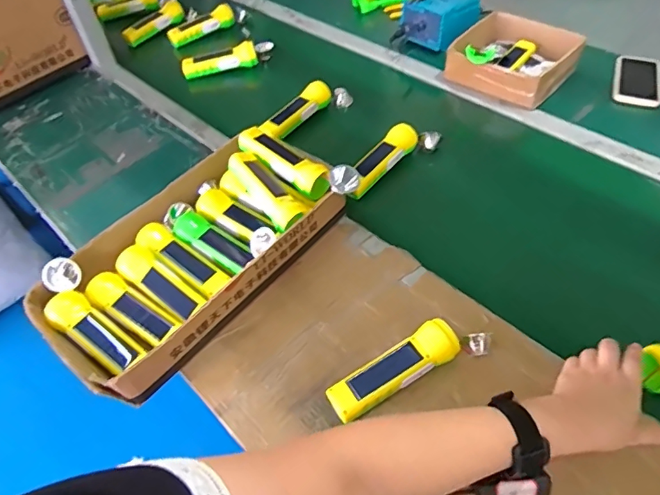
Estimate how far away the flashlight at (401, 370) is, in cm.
57.4
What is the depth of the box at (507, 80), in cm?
97.6
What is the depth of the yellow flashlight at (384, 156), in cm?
81.0
